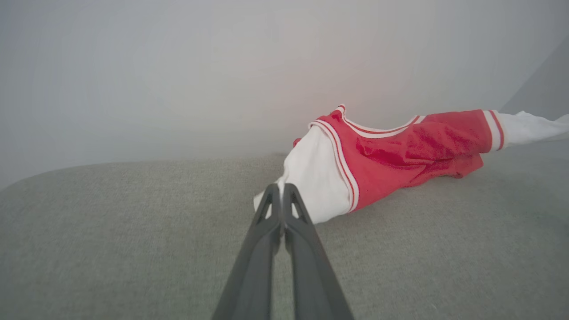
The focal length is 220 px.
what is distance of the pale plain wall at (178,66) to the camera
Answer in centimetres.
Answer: 30.5 centimetres.
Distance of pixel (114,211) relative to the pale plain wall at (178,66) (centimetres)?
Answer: 20.2 centimetres.
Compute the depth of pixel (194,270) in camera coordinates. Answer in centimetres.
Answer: 18.8 centimetres.
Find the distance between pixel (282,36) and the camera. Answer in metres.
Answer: 0.299 metres.
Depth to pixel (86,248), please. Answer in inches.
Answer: 7.6 inches.
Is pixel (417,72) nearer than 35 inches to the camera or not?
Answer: Yes.
